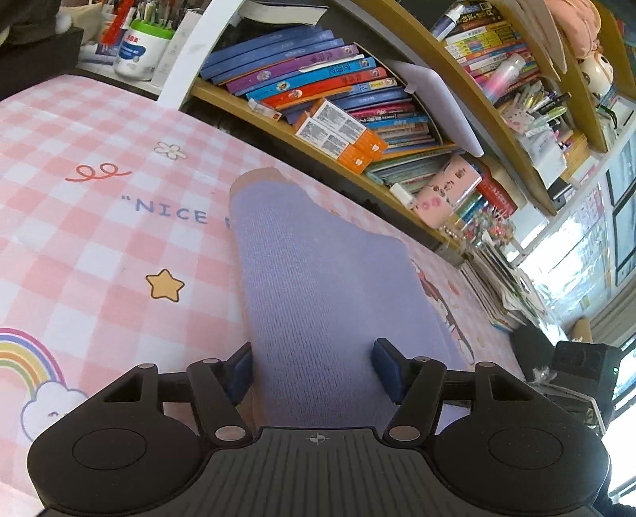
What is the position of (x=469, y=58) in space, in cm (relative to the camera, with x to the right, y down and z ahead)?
(30.5, -43.8, 42.3)

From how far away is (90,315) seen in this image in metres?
0.122

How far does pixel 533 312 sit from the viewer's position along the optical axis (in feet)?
1.975

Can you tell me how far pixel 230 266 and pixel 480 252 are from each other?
26.11 inches

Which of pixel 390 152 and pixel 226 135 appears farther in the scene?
pixel 390 152

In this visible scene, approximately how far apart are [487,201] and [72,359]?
2.822 ft

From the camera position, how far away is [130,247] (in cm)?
16.8

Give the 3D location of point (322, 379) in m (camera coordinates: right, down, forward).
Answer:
(0.001, 0.042, 0.117)

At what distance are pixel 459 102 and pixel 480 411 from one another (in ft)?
2.237

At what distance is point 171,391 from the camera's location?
8.5 centimetres

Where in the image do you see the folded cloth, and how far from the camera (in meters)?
(318, 286), 0.145 meters

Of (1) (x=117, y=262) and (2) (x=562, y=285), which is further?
(2) (x=562, y=285)

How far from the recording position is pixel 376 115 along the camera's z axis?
50.1 cm

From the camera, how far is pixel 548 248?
1.260 metres

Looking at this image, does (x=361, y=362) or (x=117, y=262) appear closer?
(x=361, y=362)

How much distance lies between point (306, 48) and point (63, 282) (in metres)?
0.496

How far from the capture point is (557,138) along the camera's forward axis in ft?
1.559

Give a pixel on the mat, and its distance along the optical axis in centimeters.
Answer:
[80,239], 14.3 centimeters

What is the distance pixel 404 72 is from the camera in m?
0.427
